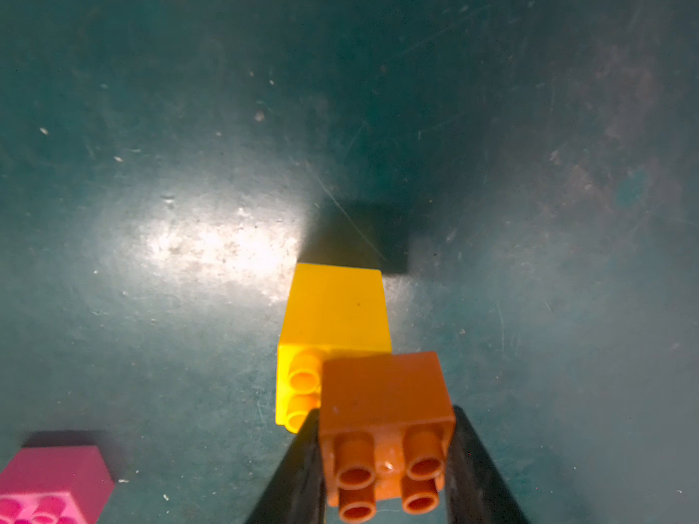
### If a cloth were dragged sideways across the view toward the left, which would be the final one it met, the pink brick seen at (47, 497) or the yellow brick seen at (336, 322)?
the pink brick

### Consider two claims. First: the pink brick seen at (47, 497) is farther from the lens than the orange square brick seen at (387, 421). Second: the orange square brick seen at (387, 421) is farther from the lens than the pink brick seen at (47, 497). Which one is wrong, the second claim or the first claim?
the second claim

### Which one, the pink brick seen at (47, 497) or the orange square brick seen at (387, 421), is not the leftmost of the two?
the orange square brick

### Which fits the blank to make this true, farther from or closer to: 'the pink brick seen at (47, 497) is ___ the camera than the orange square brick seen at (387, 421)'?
farther from

